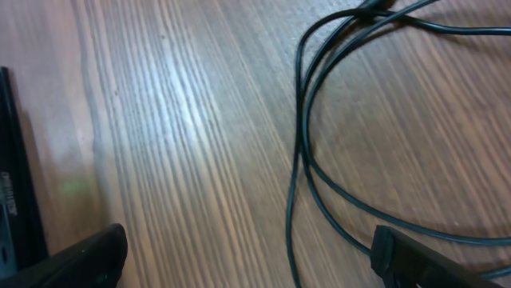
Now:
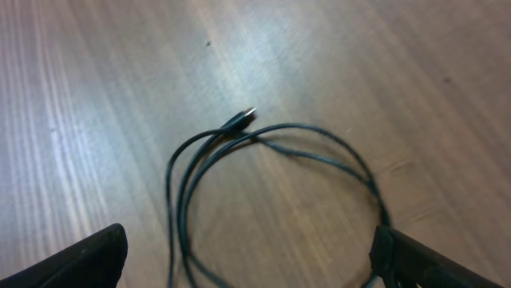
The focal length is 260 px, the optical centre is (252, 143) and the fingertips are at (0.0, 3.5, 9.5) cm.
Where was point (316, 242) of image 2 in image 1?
[491, 156]
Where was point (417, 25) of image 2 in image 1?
out of view
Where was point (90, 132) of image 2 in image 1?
[199, 35]
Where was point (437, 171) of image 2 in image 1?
out of view
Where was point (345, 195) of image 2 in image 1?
out of view
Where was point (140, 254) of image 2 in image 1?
[256, 161]
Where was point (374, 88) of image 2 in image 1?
out of view
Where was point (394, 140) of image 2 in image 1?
out of view
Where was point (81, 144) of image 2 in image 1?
[191, 49]
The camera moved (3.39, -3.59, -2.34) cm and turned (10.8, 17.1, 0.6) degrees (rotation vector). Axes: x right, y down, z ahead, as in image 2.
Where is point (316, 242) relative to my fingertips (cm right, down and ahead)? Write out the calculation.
Same point in image 1: (491, 156)
Lens distortion: small
Corrected for the turn = (491, 156) rotated by (-10.8, -17.1, -0.6) degrees = (380, 198)
Parallax in x = 380 − 316 = 64 px
Pixels from centre = 380 − 252 = 128 px
Depth = (focal length × move right − pixels from centre × move ahead) / parallax = (260 × 3.39 − 128 × (-2.34)) / 64 = (881.4 − (-299.52)) / 64 = 1180.92 / 64 = 18.5 cm
Right of the camera = (x − centre x) × depth / focal length = (316 − 252) × 18.5 / 260 = 4.6 cm
Down from the camera = (y − centre y) × depth / focal length = (242 − 143) × 18.5 / 260 = 7.0 cm
Offset = (right, down, depth) − fingertips = (4.6, 7.0, 18.5) − (0.0, 3.5, 9.5) = (4.6, 3.5, 9.0) cm
Between the fingers? no
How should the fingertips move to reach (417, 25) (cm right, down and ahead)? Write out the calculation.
Same point in image 1: out of view, so can't triangulate
Estimated depth ≈ 20.5 cm
Right of the camera = (x − centre x) × depth / focal length = (417 − 252) × 20.5 / 260 = 13.0 cm
Down from the camera = (y − centre y) × depth / focal length = (25 − 143) × 20.5 / 260 = -9.3 cm
Offset = (right, down, depth) − fingertips = (13.0, -9.3, 20.5) − (0.0, 3.5, 9.5) = (13.0, -12.8, 11.0) cm
Between the fingers? no
